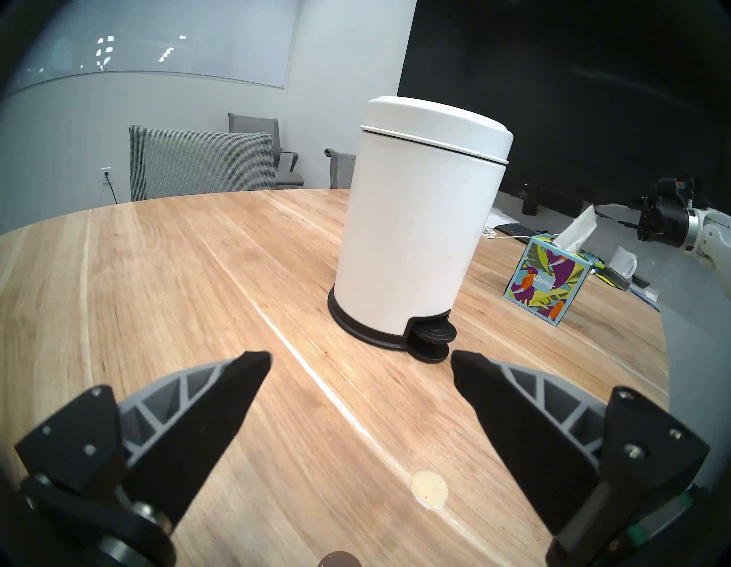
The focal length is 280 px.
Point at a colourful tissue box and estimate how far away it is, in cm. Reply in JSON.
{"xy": [546, 280], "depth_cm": 47.2}
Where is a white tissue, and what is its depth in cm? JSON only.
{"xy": [582, 227], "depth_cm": 42.4}
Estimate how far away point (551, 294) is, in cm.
47.1
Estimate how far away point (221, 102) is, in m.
2.005
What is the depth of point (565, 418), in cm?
6.2
